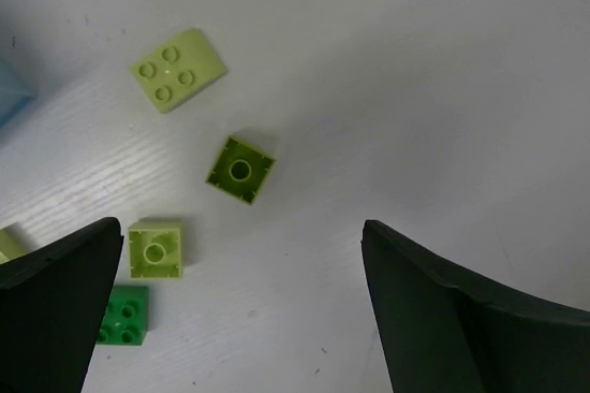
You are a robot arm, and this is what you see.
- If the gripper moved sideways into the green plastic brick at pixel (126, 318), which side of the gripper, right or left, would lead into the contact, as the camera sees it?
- left
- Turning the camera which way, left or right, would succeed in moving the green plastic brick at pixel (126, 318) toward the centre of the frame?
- left
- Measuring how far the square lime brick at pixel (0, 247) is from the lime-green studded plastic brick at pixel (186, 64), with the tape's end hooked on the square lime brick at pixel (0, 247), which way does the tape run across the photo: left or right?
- right
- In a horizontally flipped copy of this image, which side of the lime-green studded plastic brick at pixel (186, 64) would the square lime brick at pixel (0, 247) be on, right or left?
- right
